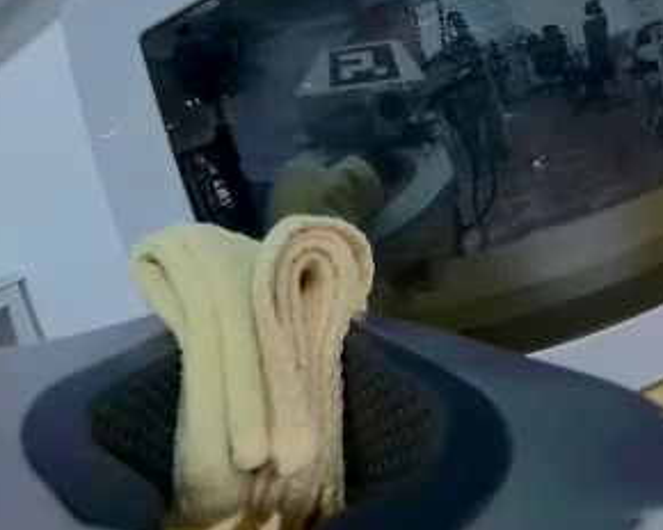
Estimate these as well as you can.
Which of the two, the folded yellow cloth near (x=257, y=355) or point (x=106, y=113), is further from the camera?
point (x=106, y=113)
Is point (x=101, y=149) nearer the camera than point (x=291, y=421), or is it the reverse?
point (x=291, y=421)
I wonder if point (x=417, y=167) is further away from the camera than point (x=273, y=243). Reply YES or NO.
YES
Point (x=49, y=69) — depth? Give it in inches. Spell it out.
twenty-one inches
